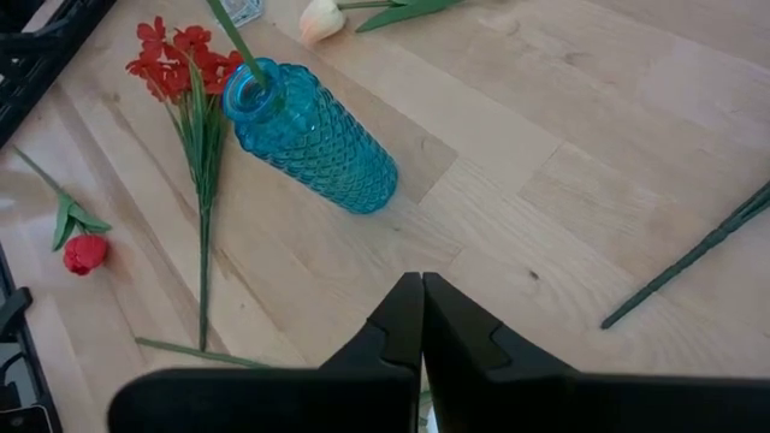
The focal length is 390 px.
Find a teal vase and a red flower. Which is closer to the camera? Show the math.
Teal vase: pixel (297, 130), depth ~ 19.4 cm
Red flower: pixel (87, 245), depth ~ 38.6 cm
Compare the depths: 19.4 < 38.6
Answer: teal vase
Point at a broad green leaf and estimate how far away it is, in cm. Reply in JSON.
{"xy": [65, 202], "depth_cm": 44.2}
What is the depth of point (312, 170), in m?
0.220
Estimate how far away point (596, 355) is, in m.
0.218
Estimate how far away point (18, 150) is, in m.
0.532
